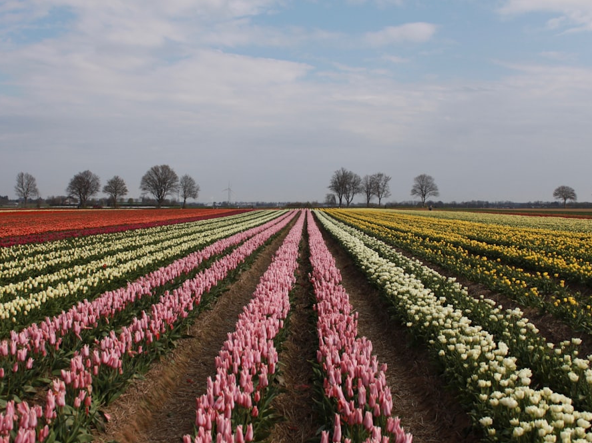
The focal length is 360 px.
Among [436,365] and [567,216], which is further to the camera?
[567,216]

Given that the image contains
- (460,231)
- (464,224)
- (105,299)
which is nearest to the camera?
(105,299)

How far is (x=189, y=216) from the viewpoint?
47.7 m

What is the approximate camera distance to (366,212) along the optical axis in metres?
68.5

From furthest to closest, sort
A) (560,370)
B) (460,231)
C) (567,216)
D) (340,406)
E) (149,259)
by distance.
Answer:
(567,216), (460,231), (149,259), (560,370), (340,406)

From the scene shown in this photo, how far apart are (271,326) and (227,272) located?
5.99m

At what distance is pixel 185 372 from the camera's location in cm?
588

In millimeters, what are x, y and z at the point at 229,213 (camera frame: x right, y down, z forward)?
(-10716, -1250, 58158)

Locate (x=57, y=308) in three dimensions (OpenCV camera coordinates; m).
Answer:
(-4.76, 1.74, 7.24)

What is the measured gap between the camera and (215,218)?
41394 mm

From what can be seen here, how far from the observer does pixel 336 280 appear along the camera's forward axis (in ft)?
32.3

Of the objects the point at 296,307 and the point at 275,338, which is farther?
the point at 296,307

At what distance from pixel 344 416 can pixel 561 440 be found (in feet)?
6.15

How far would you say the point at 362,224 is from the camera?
110 feet

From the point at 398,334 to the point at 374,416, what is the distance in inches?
146

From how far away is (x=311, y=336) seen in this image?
737cm

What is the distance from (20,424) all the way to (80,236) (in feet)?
73.9

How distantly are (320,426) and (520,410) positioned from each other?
205 cm

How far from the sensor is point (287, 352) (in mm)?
6519

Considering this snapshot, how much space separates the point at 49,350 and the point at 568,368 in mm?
6809

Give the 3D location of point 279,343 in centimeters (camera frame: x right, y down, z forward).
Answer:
(-27, 210, 618)

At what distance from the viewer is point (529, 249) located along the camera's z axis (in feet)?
49.5

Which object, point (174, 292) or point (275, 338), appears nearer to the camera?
point (275, 338)
